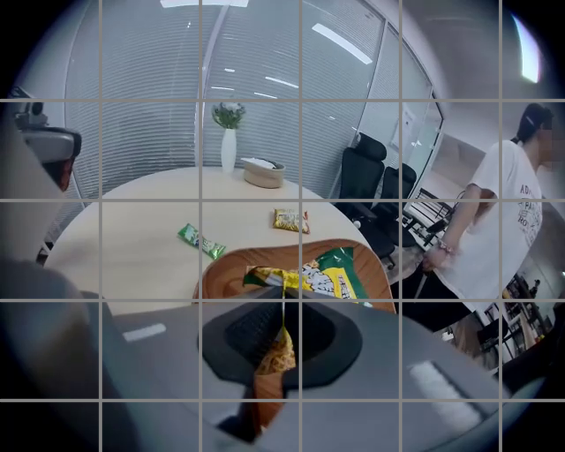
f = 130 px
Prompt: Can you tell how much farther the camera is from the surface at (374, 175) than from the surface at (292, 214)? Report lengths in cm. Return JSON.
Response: {"value_cm": 70}

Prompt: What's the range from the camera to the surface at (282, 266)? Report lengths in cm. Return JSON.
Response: {"value_cm": 20}

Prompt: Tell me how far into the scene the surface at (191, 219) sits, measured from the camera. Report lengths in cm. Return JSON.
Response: {"value_cm": 30}

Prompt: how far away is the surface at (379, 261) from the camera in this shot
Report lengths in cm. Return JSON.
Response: {"value_cm": 18}

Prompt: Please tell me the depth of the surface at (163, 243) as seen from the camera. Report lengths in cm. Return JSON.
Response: {"value_cm": 22}

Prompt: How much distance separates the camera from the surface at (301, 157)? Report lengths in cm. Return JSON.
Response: {"value_cm": 91}

